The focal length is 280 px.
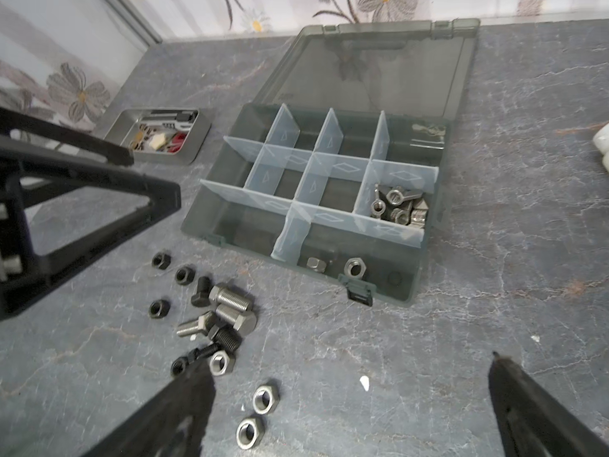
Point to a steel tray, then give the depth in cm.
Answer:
[195,144], 49.9 cm

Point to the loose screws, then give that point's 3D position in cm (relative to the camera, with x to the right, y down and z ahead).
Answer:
(233, 300), at (-8.0, 7.8, 35.7)

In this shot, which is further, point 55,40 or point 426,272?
point 55,40

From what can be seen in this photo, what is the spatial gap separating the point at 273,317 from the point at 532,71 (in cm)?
43.3

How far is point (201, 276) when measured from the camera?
1.351 feet

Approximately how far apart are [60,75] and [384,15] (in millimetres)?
645

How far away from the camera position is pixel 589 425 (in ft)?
0.65

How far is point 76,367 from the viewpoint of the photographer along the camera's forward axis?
44.1cm

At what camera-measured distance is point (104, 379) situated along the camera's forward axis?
0.41 metres

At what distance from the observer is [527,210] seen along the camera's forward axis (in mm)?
267

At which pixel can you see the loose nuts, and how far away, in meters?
(265, 397), 0.317 meters

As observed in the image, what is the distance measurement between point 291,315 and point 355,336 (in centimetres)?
7.8

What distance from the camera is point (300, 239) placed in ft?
1.15

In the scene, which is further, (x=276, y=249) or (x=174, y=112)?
(x=174, y=112)

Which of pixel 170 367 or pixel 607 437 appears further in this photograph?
pixel 170 367

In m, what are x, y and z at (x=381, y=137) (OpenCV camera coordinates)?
(0.094, -0.101, 0.322)

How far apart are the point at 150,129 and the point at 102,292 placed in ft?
0.91

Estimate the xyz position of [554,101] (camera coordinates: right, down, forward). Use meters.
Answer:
(0.299, -0.142, 0.293)

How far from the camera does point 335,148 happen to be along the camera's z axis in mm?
378

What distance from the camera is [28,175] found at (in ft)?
0.41
